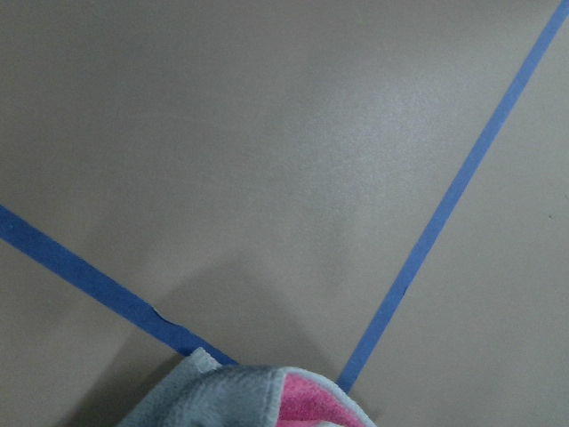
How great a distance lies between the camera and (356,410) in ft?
0.65

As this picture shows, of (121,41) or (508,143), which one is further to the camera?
(508,143)

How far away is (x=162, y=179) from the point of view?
0.18 meters

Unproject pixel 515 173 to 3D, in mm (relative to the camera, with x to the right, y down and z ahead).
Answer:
(144, -26, 258)

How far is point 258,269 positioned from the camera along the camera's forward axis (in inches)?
7.71

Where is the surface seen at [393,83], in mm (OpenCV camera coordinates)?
(59, -72, 225)

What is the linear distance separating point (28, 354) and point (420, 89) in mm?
228

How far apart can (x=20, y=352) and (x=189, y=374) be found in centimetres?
6.6

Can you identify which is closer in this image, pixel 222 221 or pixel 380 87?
pixel 222 221

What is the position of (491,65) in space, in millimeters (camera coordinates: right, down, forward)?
(126, -92, 252)

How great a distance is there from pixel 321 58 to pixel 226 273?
117 mm

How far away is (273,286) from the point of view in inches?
7.82

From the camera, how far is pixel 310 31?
0.21m

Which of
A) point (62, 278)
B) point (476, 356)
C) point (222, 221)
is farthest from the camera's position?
point (476, 356)

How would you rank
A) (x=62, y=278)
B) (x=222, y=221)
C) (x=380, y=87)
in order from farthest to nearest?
(x=380, y=87)
(x=222, y=221)
(x=62, y=278)

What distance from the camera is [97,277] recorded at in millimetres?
170

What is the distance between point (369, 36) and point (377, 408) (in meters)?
0.20

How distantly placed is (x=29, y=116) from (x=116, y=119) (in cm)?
3.2

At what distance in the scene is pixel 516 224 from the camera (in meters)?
0.26

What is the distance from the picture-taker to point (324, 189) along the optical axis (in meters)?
0.21

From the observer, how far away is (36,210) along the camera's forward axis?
0.532 feet

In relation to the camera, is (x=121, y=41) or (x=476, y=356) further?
(x=476, y=356)

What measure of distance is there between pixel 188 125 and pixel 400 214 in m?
0.12
